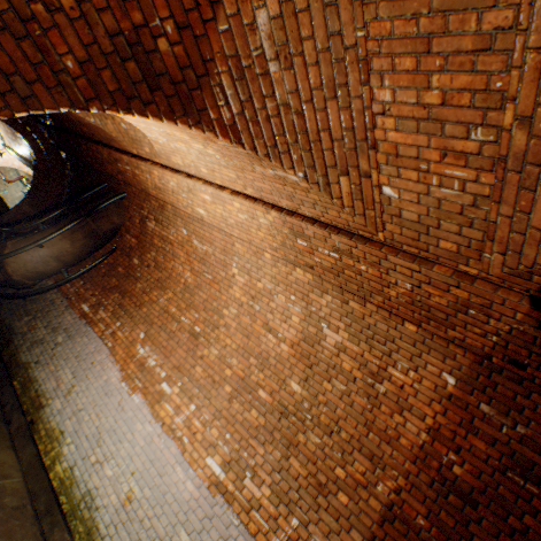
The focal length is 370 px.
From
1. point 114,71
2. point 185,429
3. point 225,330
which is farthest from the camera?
point 225,330

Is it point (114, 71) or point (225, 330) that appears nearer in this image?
point (114, 71)

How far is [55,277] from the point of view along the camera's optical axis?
9481 millimetres

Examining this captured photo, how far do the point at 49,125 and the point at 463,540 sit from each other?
12.0 metres

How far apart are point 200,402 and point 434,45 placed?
5.31 meters

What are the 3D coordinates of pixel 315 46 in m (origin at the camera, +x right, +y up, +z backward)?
(0.29, 1.45, -2.35)

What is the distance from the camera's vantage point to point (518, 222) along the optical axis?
7.12ft

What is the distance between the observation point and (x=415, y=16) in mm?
1890

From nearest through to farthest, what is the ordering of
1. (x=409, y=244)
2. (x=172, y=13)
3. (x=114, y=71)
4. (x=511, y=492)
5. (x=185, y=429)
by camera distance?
(x=172, y=13) → (x=114, y=71) → (x=409, y=244) → (x=511, y=492) → (x=185, y=429)

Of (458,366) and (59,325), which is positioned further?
(59,325)

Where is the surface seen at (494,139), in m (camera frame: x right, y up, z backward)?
(1.25, 0.73, -2.00)

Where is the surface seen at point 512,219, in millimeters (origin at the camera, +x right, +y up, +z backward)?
(1471, 308, -2196)

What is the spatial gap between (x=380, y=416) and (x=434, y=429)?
23.5 inches

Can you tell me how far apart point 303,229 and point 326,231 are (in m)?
0.35

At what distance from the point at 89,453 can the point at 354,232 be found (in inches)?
205

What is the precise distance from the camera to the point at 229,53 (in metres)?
2.55

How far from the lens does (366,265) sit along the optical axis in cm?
345

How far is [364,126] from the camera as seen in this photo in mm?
2563

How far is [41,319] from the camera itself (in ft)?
27.6

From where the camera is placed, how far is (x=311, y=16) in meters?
2.23

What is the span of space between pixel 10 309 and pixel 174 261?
4875 mm

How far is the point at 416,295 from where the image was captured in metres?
3.21

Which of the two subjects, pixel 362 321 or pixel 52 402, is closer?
pixel 362 321
